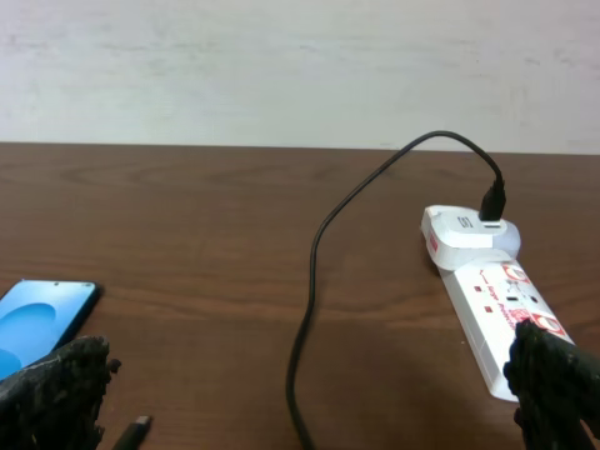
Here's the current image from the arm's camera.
- What's the range from the camera to the phone?
1) 19.8 inches
2) 11.9 inches
3) 7.2 inches
4) 4.4 inches
- 2) 11.9 inches
- left/right distance from the fingertips to the black plug
1) 6.1 inches to the right
2) 6.1 inches to the left
- 1) 6.1 inches to the right
- How far is the black plug beyond where the jaws currently end, along the gripper axis?
1) 4.4 inches
2) 6.3 inches
3) 9.1 inches
- 3) 9.1 inches
- Gripper needs to go left or right to reach the phone?
1) left
2) right
- 1) left
